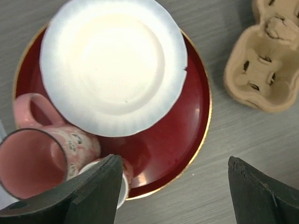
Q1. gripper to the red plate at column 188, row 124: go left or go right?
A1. It's right for the red plate at column 188, row 124.

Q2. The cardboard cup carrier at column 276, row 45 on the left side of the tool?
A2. No

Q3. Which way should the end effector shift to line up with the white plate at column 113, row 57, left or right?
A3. Looks like left.

